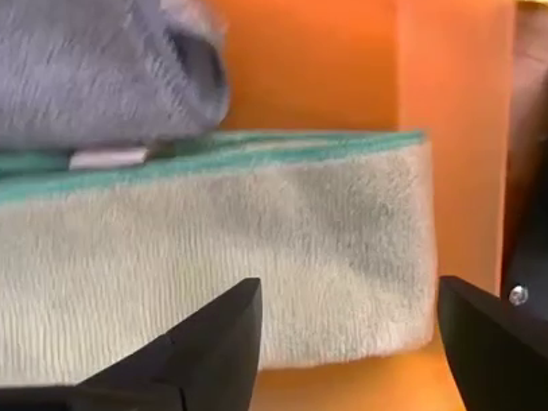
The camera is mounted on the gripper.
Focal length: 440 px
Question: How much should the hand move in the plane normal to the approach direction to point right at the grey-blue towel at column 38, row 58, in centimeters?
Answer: 9.2 cm left and 5.6 cm up

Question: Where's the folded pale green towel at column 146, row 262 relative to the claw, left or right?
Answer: Left

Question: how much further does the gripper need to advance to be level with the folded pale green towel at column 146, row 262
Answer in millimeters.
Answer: 36 mm

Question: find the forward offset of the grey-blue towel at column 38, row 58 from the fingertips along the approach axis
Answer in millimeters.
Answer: 42 mm

